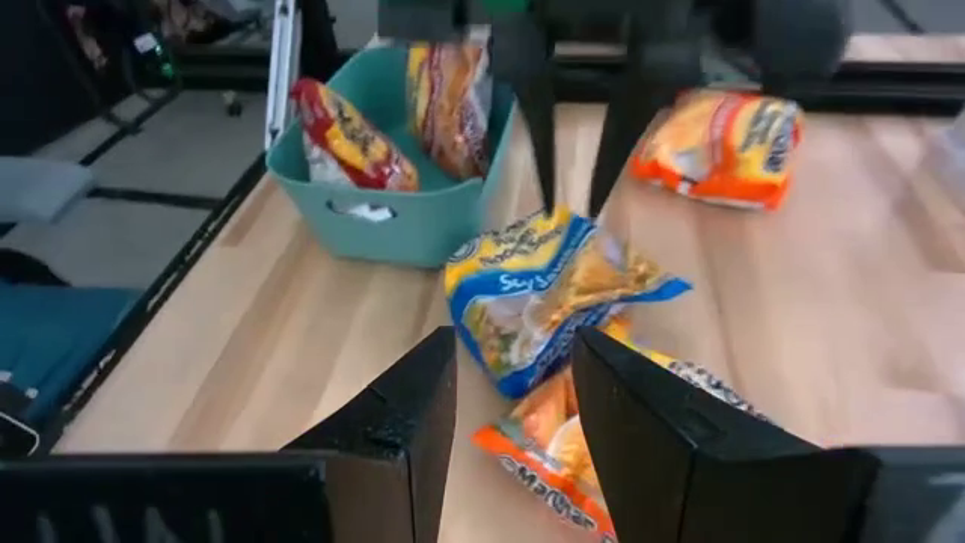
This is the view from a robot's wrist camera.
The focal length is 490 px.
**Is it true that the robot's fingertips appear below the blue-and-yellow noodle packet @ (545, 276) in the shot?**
Yes

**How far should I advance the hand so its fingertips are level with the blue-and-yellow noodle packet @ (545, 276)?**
0.168 m

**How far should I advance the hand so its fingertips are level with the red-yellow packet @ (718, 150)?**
0.296 m

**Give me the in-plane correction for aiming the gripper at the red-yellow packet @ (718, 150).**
Right 0.176 m, up 0.010 m

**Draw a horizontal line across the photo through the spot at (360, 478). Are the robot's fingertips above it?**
Yes

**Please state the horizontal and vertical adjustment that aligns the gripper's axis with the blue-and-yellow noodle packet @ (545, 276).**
Right 0.027 m, down 0.046 m

